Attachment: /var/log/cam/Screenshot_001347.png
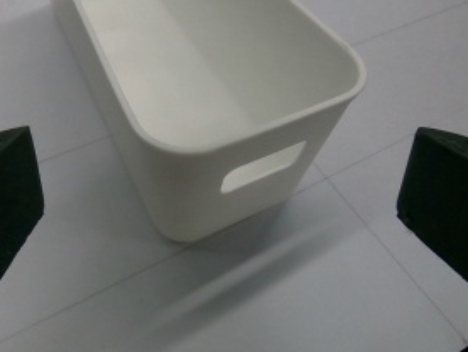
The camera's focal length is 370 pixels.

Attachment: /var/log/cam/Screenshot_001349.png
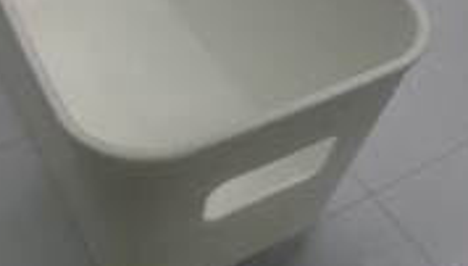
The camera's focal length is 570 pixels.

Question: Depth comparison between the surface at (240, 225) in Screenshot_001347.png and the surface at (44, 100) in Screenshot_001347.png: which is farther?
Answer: the surface at (44, 100) in Screenshot_001347.png

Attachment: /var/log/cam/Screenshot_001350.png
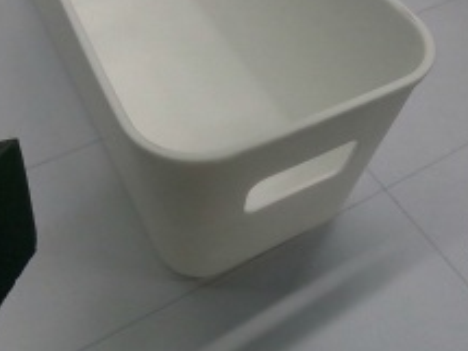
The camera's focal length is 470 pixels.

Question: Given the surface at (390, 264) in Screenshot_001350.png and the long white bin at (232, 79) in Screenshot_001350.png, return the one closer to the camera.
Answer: the surface at (390, 264) in Screenshot_001350.png

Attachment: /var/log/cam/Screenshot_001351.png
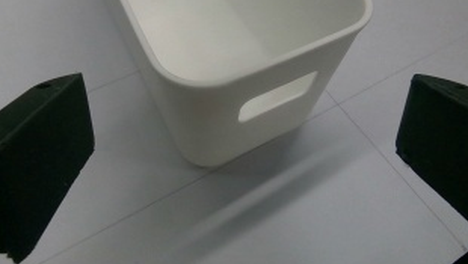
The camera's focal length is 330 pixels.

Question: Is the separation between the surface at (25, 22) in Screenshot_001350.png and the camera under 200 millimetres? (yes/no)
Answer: no

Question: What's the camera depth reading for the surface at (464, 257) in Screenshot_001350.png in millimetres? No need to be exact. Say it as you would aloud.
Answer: two hundred nine millimetres

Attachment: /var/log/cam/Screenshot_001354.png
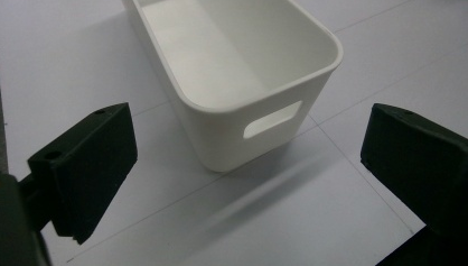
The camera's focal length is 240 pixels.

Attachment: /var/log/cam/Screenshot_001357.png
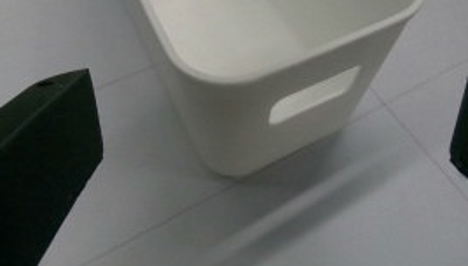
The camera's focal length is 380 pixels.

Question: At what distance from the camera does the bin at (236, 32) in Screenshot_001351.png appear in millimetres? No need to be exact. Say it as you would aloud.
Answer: two hundred fifty-one millimetres

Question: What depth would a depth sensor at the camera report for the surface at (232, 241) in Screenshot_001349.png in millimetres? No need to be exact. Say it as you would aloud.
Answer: one hundred eighty millimetres

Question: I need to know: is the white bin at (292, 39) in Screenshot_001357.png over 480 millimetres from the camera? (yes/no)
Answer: no

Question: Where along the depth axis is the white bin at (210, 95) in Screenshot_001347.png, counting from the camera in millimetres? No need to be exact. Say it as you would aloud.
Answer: two hundred sixty-three millimetres

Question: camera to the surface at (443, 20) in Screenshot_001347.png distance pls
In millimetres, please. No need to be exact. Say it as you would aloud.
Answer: three hundred forty-five millimetres

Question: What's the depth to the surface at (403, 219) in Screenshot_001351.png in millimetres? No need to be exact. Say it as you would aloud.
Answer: one hundred ninety-two millimetres

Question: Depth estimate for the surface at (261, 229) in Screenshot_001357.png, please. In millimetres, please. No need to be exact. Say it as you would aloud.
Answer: one hundred eighty-eight millimetres

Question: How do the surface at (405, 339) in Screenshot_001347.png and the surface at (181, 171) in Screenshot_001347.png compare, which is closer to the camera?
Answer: the surface at (181, 171) in Screenshot_001347.png

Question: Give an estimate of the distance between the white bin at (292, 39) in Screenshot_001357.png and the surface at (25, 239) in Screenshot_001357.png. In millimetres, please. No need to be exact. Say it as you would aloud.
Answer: two hundred two millimetres

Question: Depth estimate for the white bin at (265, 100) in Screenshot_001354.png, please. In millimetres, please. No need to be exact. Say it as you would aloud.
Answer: one hundred twenty-one millimetres

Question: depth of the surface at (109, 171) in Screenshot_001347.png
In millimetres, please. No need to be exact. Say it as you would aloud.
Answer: two hundred twenty-two millimetres

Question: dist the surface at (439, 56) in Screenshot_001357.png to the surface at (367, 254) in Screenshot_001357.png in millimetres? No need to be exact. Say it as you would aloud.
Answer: one hundred thirty-eight millimetres

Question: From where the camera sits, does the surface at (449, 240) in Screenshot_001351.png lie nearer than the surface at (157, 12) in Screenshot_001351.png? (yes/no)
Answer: yes

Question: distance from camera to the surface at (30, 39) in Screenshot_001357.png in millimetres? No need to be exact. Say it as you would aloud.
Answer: two hundred fifty-two millimetres

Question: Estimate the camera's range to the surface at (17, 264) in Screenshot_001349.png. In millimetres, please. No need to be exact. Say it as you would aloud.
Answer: one hundred ninety-eight millimetres

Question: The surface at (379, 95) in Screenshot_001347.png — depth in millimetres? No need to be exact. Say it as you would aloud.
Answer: two hundred eighty-four millimetres

